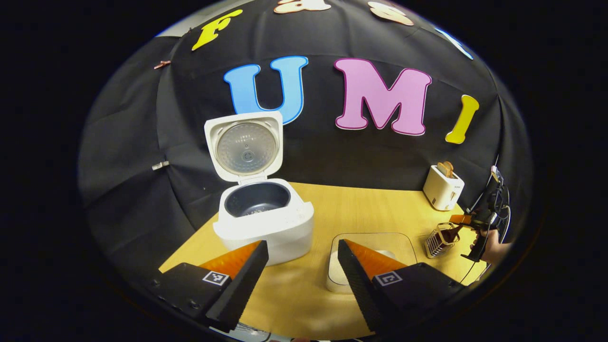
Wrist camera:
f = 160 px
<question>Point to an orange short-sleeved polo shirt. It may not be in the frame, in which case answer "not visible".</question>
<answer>not visible</answer>
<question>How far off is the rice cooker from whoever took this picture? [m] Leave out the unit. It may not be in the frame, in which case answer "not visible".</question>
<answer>0.27</answer>
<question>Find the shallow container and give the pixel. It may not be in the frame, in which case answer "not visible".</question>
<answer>(401, 250)</answer>
